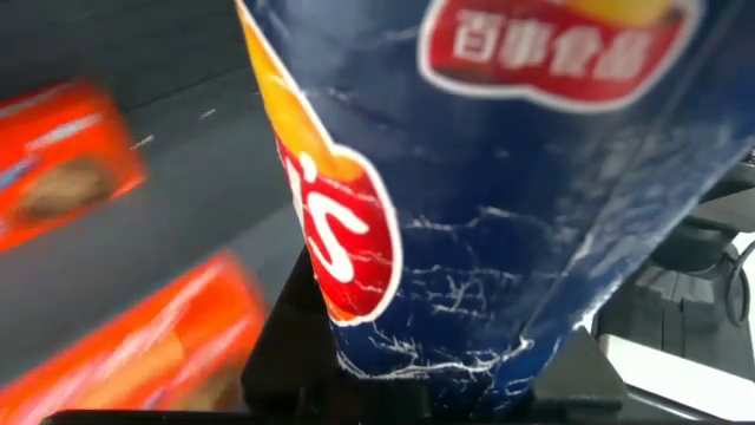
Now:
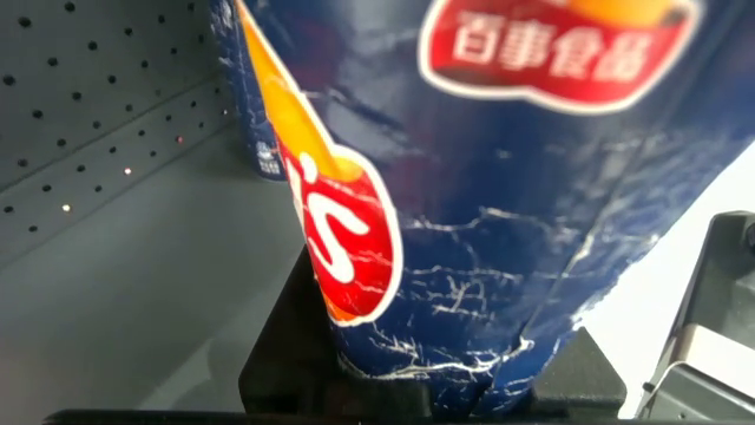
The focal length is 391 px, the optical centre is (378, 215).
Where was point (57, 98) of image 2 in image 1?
[194, 42]
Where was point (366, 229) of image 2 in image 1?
on the gripper
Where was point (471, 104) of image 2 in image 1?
on the gripper
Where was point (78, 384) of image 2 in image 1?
[187, 212]
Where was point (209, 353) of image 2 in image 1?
[268, 207]
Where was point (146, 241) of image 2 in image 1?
[229, 146]
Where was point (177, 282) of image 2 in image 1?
[249, 169]
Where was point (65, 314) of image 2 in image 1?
[178, 178]
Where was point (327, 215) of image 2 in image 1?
on the gripper
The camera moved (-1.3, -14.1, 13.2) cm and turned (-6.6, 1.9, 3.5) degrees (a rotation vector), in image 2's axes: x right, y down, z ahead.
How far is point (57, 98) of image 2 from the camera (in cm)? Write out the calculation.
In image 1: (194, 42)
Lens distortion: small
With the camera's turn undone = (194, 42) rotated by (6.6, -1.9, -3.5) degrees = (154, -5)
Disparity in y = -5 − 98 = -103 px
Pixels from centre = -5 − 215 = -220 px
Depth = (focal length × move down − pixels from centre × move ahead) / disparity = (391 × (-14.1) − (-220) × 13.2) / (-103) = (-5513.1 − (-2904)) / (-103) = -2609.1 / (-103) = 25.3 cm
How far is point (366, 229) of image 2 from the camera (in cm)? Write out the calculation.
In image 1: it moves with the camera, so can't triangulate
Depth ≈ 4.7 cm
